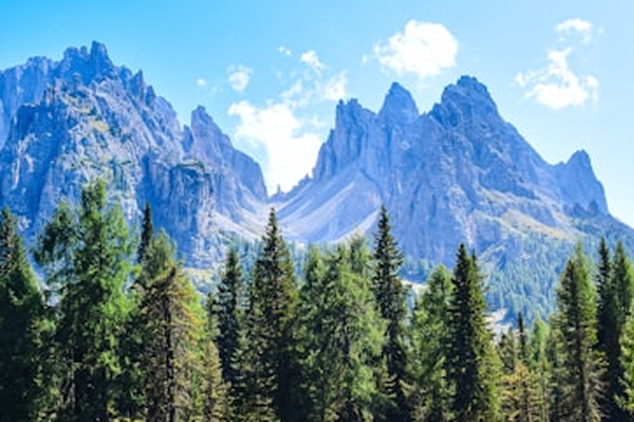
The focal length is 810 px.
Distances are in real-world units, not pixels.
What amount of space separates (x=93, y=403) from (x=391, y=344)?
31.2m

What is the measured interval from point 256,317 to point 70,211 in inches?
793

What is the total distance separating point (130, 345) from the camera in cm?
5498

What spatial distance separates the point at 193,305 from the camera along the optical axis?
216 feet

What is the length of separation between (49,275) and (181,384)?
1234 centimetres

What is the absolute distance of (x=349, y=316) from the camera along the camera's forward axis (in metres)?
66.7

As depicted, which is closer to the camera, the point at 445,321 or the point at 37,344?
the point at 37,344

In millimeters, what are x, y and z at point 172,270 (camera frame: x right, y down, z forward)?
(-10950, 4499, 59823)

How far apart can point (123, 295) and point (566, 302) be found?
4589 centimetres

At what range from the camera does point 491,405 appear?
67754mm

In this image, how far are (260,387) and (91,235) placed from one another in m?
19.9

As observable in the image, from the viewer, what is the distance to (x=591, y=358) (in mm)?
76647

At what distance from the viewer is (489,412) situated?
67700mm

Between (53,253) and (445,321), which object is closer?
(53,253)

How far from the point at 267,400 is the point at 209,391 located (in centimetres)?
575

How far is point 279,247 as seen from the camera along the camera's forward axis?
69.8 m

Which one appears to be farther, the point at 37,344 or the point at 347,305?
the point at 347,305

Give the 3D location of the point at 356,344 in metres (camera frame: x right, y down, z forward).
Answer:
(3.01, 10.94, 66.93)

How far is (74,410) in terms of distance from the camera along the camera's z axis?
53.0 meters

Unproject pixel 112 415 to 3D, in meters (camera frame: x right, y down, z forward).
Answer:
(-16.62, 16.75, 63.34)

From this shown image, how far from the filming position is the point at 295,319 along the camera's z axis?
65.6 meters
